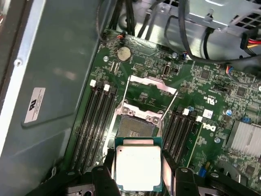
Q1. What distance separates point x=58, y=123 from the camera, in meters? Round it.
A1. 0.19

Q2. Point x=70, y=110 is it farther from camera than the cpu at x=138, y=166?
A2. yes

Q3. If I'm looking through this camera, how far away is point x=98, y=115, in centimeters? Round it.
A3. 24

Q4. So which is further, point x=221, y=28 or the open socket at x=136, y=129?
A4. open socket at x=136, y=129

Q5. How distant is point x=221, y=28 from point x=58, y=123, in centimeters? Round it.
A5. 21

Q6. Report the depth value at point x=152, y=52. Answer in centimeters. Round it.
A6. 24

